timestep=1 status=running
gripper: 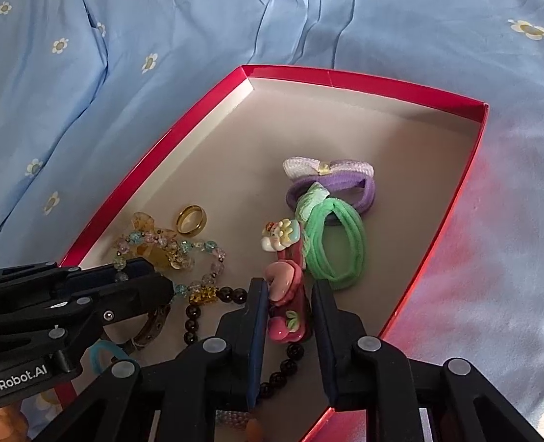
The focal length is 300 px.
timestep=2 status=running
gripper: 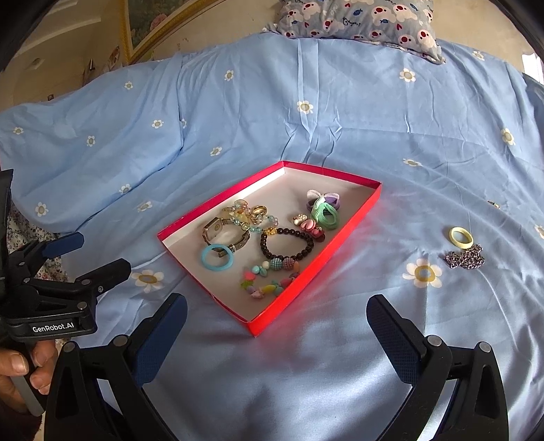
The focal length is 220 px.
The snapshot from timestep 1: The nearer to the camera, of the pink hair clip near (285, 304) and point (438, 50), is the pink hair clip near (285, 304).
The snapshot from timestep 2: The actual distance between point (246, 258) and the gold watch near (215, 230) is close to 75 mm.
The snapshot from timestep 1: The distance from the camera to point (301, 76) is 217 mm.
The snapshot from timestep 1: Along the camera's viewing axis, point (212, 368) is 74 mm out.
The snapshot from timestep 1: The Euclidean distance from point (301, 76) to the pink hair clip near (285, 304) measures 177 mm.
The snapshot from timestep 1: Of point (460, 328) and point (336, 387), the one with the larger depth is point (460, 328).
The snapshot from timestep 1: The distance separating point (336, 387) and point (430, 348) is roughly 61 mm.
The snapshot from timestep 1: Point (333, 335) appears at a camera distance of 86 mm.
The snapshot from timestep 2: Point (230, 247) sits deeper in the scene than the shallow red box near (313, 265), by 64 mm.
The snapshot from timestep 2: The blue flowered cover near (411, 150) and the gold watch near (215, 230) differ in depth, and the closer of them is the gold watch.
